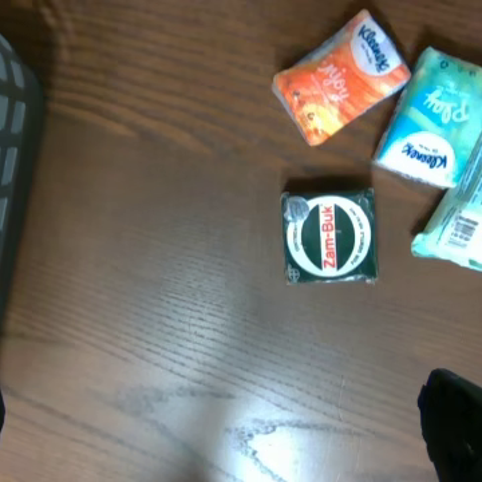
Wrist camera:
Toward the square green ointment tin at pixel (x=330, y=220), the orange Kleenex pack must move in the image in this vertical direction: down.
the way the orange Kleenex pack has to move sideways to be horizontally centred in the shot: left.
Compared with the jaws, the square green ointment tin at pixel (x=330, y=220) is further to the right in the image.
